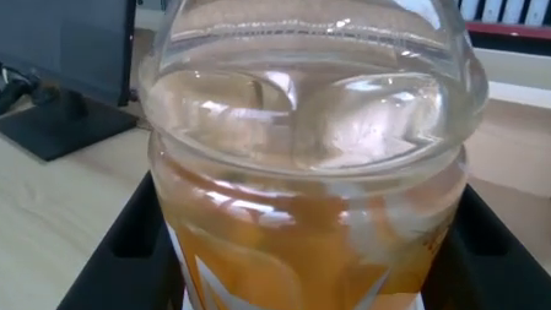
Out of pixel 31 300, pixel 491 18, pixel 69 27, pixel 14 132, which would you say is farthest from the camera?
pixel 491 18

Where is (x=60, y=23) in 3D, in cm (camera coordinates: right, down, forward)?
(-32.7, -20.0, 60.0)

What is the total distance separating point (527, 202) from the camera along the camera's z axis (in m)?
0.508

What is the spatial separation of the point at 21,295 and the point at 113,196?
16.6 cm

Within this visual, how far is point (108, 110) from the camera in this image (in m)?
0.742

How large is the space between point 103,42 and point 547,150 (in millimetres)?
581

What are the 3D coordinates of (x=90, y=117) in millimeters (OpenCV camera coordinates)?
(-336, -69, 720)

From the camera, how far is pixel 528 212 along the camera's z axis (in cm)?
49.3

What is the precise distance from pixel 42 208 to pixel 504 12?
1.817m

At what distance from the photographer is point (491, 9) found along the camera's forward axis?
5.493ft

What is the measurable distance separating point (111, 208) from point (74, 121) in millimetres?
276

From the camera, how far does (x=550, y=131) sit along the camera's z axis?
0.478m

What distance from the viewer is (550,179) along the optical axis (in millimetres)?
503

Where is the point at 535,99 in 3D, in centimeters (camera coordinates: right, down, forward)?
(25.7, -5.5, 40.2)

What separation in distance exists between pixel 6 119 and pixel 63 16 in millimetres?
265

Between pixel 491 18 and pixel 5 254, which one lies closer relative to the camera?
pixel 5 254

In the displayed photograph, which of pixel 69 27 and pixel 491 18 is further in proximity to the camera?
pixel 491 18

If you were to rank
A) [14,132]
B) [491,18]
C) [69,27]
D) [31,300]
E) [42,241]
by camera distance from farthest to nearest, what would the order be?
[491,18] → [14,132] → [69,27] → [42,241] → [31,300]

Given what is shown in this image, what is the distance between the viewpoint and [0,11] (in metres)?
0.696

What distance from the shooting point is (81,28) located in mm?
568

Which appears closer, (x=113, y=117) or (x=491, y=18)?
(x=113, y=117)

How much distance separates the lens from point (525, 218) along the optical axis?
484 mm

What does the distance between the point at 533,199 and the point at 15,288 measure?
602 mm
